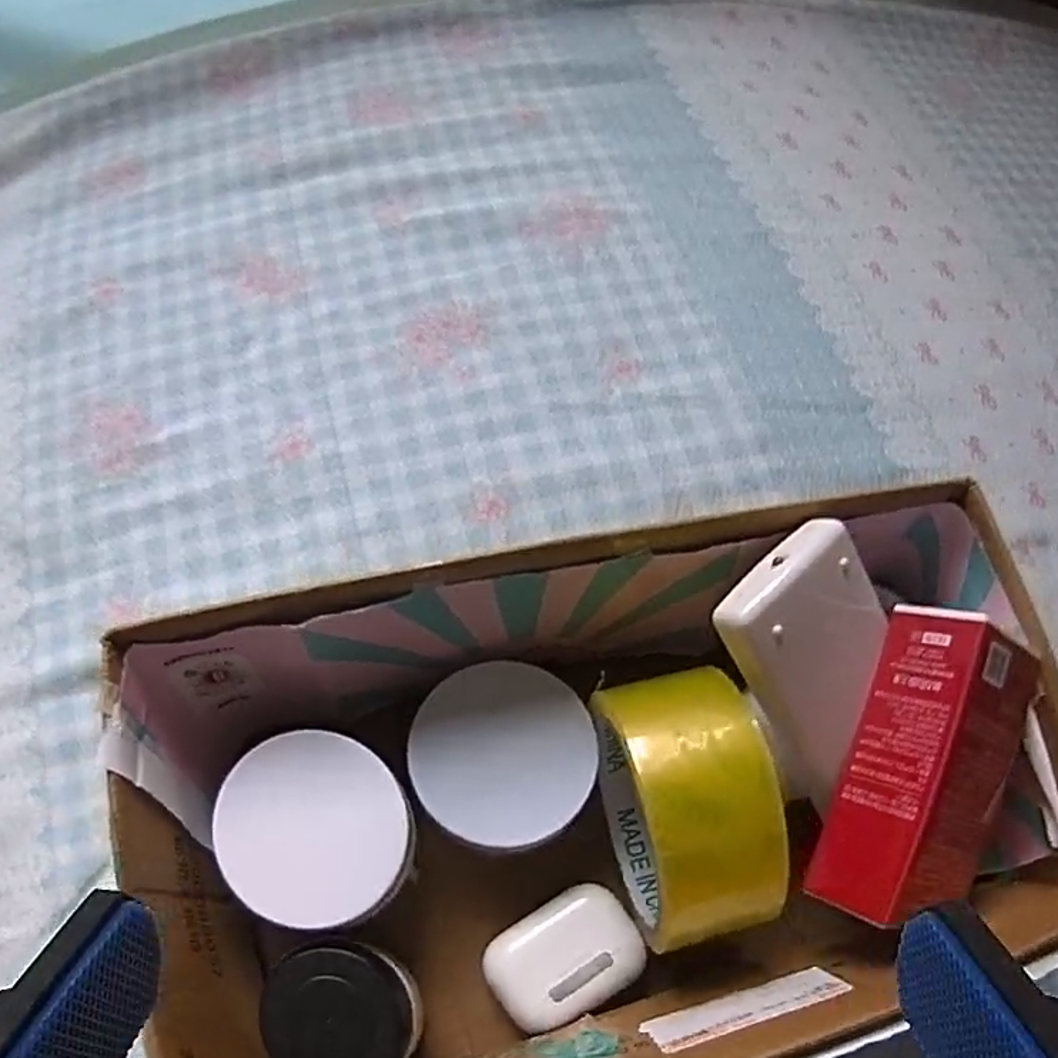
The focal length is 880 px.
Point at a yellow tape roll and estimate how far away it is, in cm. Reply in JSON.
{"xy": [693, 806], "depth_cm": 26.4}
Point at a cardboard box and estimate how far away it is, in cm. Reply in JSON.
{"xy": [940, 729], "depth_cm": 26.2}
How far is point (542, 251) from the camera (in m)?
0.447
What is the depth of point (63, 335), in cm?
42.3
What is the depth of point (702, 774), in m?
0.267
